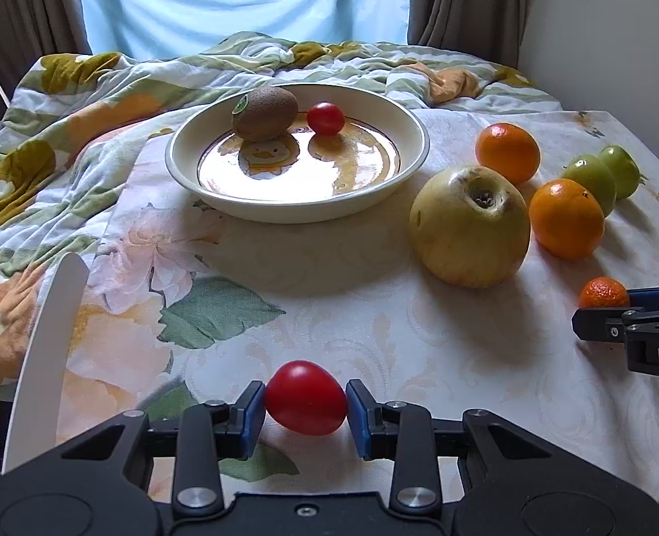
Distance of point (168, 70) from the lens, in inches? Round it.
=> The depth is 28 in.
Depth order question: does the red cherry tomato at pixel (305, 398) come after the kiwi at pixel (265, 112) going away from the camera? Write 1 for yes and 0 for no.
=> 0
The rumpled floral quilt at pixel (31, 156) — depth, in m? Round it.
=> The camera is 0.60 m from the rumpled floral quilt at pixel (31, 156).
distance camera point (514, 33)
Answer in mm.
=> 1099 mm from the camera.
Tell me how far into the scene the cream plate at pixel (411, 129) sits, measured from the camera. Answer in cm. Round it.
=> 27 cm or so.
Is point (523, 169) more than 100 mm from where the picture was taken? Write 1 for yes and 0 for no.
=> 1
